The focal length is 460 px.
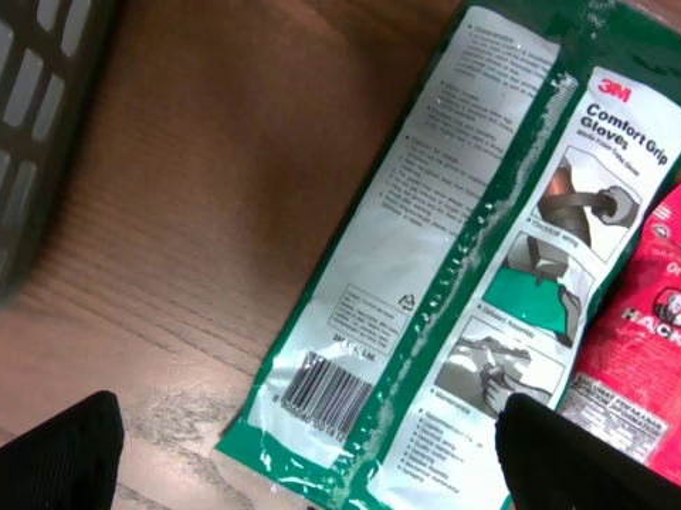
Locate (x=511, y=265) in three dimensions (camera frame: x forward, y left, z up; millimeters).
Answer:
(227, -81, -5)

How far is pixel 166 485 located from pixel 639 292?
0.25 metres

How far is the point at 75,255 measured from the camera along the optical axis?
0.22 metres

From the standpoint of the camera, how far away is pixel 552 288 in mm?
227

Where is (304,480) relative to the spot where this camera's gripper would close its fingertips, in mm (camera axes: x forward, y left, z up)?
(127, 9, -75)

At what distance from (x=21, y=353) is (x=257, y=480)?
0.441 feet

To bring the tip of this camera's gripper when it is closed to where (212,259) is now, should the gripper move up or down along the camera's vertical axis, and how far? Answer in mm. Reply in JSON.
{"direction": "up", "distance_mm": 32}

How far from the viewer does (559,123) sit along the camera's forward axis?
0.757 ft

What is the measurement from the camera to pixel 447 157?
23.0cm

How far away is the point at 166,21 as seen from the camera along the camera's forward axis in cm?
22.7

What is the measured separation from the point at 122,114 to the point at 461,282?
0.19 metres

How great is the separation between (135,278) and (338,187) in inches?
4.41

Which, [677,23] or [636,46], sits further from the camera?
[677,23]

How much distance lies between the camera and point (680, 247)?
0.24m

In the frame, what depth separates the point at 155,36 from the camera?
0.742 ft

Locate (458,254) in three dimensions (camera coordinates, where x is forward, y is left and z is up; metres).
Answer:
(0.228, -0.057, 0.000)

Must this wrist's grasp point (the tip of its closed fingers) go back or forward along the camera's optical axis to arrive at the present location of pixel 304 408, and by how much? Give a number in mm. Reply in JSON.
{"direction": "forward", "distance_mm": 127}

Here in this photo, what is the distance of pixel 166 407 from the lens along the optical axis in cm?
22.5

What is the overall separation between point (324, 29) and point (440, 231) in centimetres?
11.9

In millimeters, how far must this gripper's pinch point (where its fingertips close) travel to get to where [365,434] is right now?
139

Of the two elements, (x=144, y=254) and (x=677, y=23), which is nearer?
(x=144, y=254)

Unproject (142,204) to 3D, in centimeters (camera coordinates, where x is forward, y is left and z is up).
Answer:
(22.4, 9.9, 2.5)

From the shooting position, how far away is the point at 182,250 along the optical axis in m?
0.23

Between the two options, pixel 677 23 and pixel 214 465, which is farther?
pixel 677 23

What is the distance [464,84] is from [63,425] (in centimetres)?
22.3
